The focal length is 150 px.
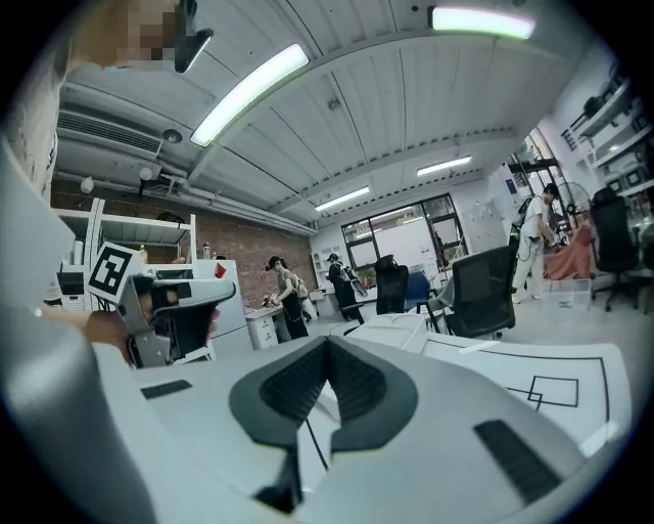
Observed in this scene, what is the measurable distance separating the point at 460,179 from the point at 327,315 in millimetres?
5297

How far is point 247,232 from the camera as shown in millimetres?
2842

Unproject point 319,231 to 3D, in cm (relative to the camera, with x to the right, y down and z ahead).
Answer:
(-24.7, -83.7, 469.7)

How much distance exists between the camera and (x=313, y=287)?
4495 millimetres

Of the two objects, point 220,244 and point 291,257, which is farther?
point 291,257

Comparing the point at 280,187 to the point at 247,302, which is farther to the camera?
the point at 280,187

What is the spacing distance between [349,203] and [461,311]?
3.765 metres

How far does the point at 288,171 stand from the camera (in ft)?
7.896

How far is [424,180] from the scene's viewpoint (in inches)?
135.78

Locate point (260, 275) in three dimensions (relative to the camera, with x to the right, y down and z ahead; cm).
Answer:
(-132.3, 33.2, 288.1)

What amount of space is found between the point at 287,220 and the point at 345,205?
171.1cm

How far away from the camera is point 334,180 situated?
9.172ft

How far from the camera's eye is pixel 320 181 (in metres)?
2.905

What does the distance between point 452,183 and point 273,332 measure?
17.612 ft

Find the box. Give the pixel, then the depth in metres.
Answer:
(394, 328), 0.425 metres

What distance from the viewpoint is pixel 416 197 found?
3722 millimetres

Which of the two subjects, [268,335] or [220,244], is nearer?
[268,335]

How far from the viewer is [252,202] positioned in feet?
9.862
